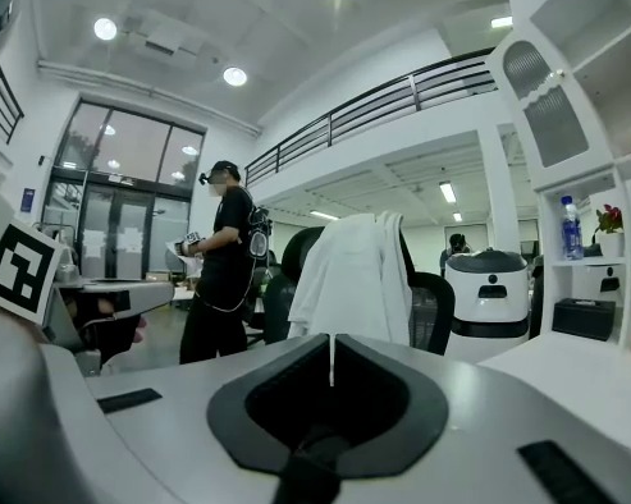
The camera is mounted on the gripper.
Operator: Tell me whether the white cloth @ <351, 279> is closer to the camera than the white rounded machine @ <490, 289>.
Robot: yes
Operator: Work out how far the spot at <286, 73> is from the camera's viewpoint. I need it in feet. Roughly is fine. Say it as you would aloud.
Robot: eleven feet
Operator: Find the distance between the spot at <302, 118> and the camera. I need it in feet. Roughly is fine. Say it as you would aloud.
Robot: twelve feet
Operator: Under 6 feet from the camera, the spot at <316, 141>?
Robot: no
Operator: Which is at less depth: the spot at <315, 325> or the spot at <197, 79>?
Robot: the spot at <315, 325>
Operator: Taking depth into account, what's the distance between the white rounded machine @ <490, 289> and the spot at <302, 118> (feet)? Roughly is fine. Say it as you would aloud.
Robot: fourteen feet
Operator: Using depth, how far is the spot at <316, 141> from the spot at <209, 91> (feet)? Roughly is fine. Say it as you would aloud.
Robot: ten feet
